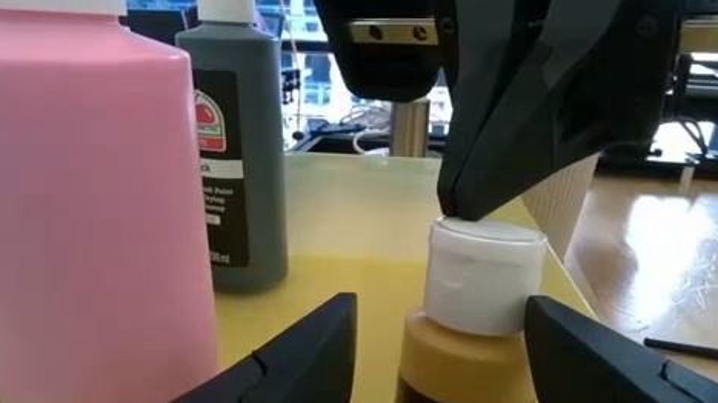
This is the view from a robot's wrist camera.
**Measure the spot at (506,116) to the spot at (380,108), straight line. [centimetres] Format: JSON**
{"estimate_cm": 55.0}

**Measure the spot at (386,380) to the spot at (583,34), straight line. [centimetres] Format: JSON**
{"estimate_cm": 14.9}

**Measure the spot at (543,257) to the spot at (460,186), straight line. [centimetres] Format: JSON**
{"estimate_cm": 2.7}

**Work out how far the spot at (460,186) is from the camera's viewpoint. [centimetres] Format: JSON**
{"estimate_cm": 12.3}

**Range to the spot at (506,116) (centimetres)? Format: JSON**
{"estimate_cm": 12.7}

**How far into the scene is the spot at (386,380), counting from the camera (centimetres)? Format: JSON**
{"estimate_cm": 20.6}

